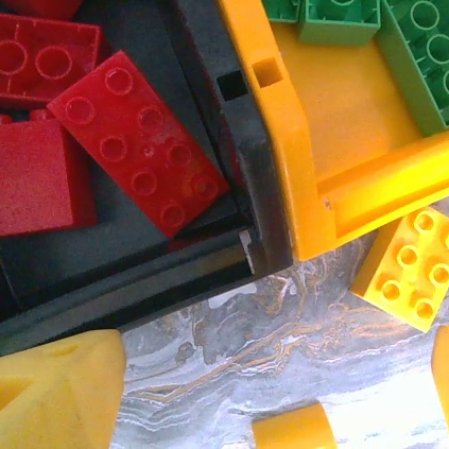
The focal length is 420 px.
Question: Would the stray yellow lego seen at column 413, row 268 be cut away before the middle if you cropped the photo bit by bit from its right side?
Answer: yes

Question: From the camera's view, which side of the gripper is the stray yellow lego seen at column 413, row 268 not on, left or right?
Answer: left

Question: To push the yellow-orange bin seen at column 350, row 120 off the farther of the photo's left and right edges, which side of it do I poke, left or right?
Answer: right

